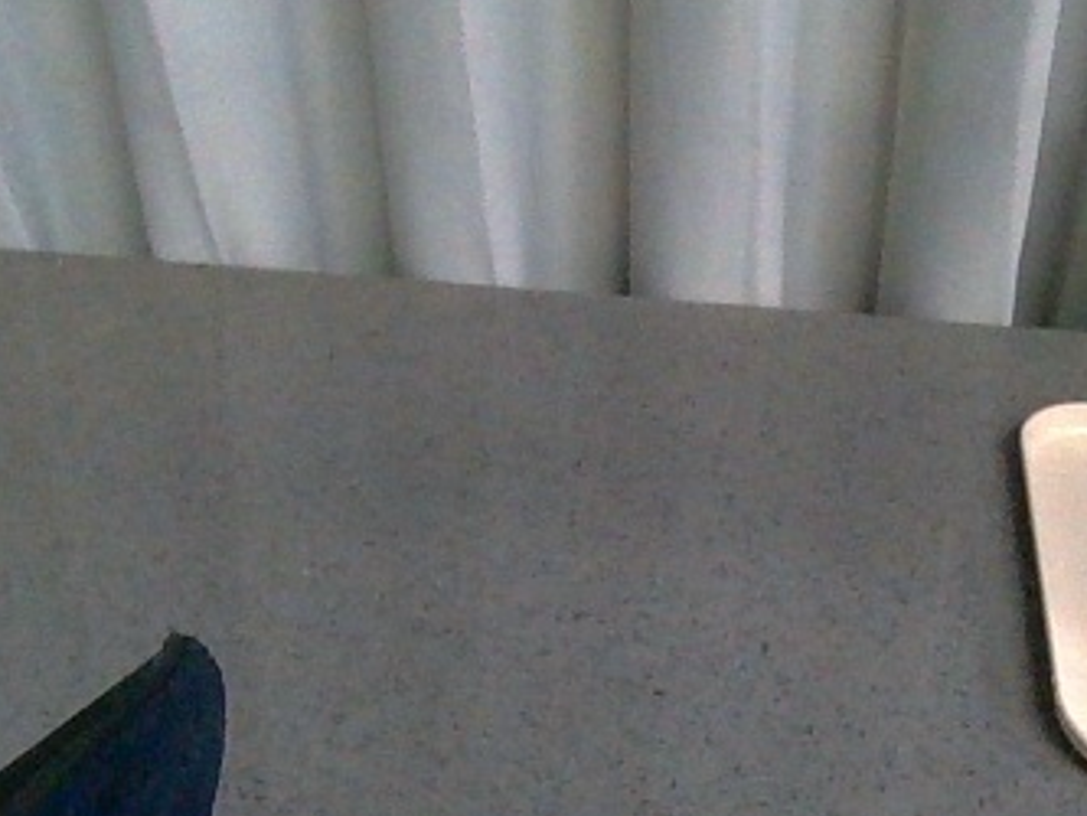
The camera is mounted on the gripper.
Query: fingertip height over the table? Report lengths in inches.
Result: 9.2 inches
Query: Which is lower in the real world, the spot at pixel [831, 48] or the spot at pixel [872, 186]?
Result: The spot at pixel [872, 186]
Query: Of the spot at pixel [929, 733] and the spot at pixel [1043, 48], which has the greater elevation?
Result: The spot at pixel [1043, 48]
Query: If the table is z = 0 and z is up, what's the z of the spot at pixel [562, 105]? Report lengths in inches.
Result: 3.9 inches
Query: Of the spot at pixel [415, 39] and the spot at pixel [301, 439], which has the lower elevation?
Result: The spot at pixel [301, 439]
